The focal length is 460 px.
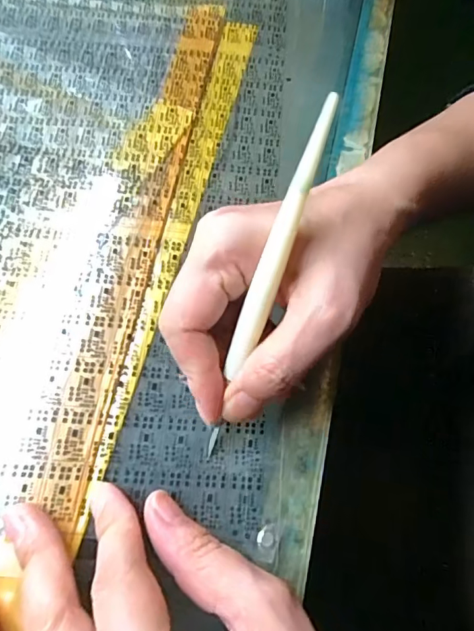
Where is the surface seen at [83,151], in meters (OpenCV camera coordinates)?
(-0.086, -0.094, 0.259)

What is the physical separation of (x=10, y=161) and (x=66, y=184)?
0.04 m

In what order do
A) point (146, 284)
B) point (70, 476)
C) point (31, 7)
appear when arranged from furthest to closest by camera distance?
point (31, 7) > point (146, 284) > point (70, 476)

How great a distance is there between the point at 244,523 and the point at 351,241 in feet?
0.40

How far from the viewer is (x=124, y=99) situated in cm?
27.4

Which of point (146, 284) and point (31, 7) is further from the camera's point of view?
point (31, 7)

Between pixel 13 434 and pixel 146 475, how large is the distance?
59 mm

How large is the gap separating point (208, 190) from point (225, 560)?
17.5 centimetres

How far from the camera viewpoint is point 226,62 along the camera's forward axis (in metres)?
0.29

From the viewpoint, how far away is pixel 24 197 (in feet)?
0.82

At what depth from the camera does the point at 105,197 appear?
9.76 inches

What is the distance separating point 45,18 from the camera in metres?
0.30

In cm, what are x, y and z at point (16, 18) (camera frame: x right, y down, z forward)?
(-15.0, -20.4, 30.6)

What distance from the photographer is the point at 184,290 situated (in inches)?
6.97

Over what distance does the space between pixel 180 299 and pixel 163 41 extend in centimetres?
21.4

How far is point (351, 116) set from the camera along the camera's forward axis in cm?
27.8

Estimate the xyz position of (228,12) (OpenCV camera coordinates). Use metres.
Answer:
(-0.006, -0.213, 0.304)

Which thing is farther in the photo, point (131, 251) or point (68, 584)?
point (131, 251)

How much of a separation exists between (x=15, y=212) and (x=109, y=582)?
0.590ft

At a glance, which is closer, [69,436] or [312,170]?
[312,170]

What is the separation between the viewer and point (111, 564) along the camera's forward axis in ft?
0.55

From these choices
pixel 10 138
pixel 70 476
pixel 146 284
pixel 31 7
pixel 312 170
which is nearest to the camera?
pixel 312 170

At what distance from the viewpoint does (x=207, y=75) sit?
281mm
